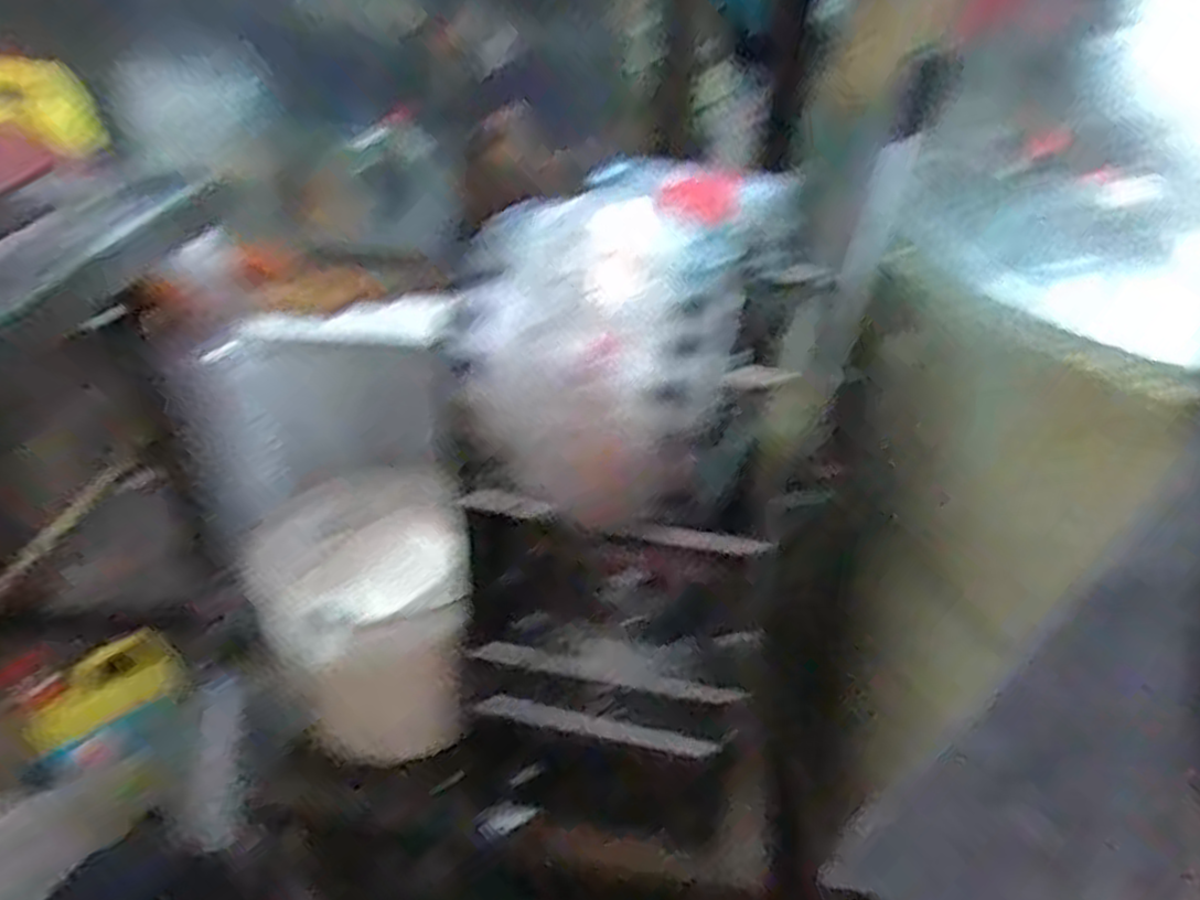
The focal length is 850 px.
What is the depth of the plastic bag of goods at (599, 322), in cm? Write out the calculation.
Opposite edges: (613, 162), (613, 530)
True size: about 20.0 cm
Apparent size = 530 - 162 = 368 px
Depth = focal length * true size / apparent size = 850 * 20.0 / 368 = 46.2 cm
